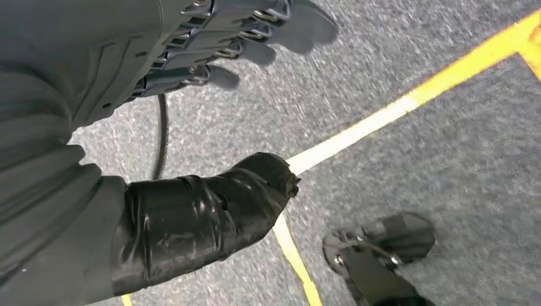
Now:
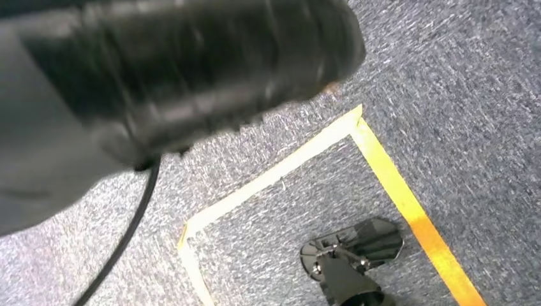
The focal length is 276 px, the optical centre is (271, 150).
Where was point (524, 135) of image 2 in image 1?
out of view
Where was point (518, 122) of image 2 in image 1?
out of view
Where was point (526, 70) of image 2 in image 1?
out of view
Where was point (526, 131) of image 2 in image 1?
out of view
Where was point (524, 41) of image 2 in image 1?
out of view
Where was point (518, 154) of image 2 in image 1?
out of view
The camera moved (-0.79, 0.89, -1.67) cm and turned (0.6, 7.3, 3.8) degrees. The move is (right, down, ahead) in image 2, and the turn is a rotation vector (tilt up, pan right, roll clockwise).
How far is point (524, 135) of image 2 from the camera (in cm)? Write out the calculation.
Match in image 1: out of view, so can't triangulate
Depth ≈ 28.7 cm
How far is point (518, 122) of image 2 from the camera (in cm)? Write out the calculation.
Match in image 1: out of view, so can't triangulate
Depth ≈ 28.9 cm
